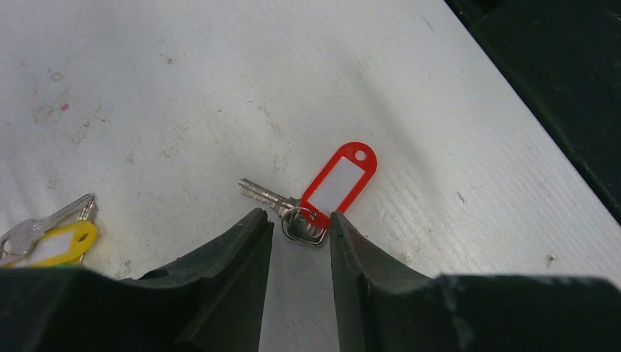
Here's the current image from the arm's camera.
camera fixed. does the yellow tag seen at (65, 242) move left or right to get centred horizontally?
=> Right
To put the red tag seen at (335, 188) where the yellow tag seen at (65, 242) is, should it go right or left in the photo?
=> Left
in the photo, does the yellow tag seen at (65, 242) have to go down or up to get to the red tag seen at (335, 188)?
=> Up
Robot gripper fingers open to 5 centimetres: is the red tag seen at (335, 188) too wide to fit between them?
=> No
